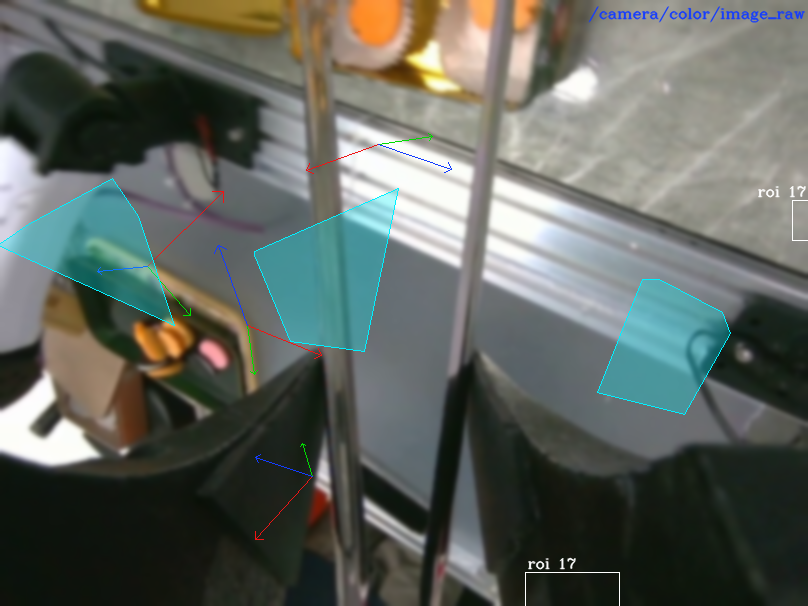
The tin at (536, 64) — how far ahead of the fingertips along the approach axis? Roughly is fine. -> 18 cm
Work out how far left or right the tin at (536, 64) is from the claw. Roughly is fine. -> right 7 cm
